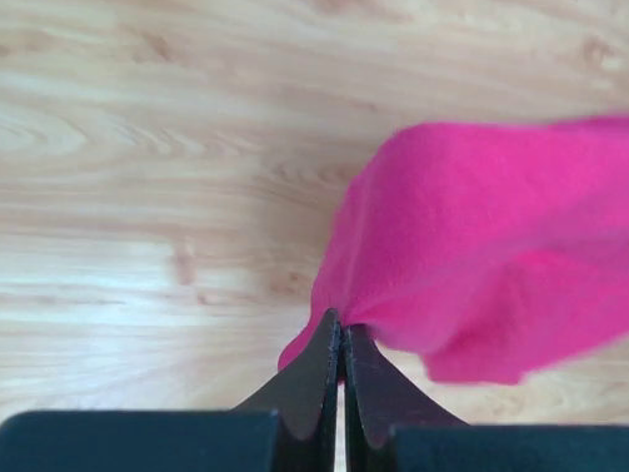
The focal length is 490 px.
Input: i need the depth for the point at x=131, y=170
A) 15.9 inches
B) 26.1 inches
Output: A
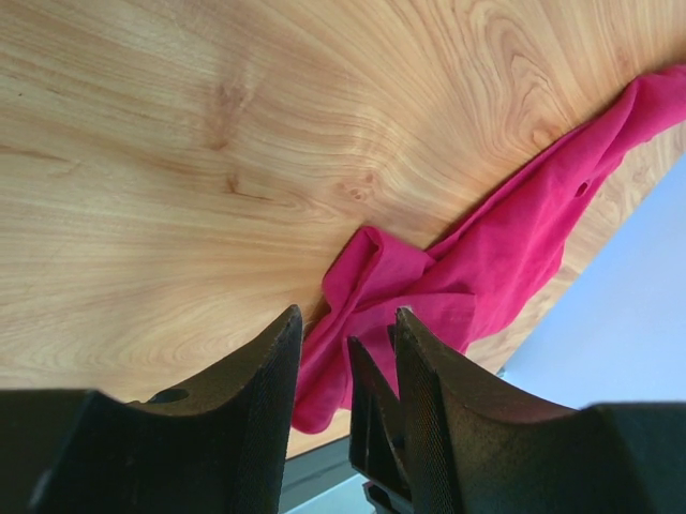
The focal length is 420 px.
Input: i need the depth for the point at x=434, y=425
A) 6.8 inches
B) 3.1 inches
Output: B
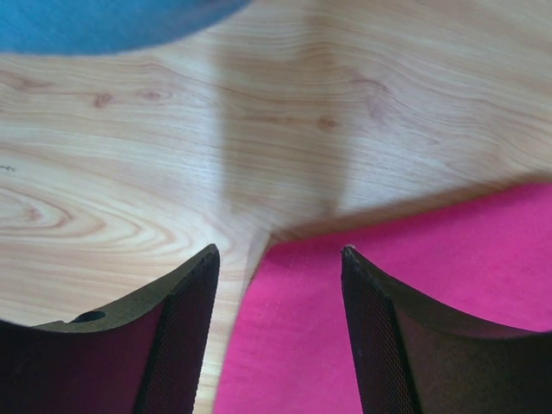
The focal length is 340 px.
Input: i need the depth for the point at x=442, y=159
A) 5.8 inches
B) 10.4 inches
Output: A
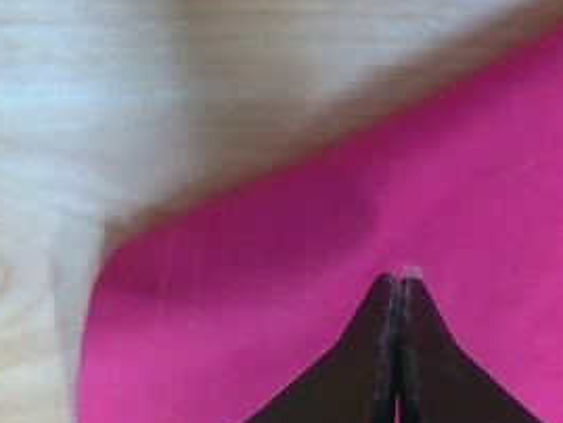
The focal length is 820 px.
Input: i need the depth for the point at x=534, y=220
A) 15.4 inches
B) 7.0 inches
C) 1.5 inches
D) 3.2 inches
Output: B
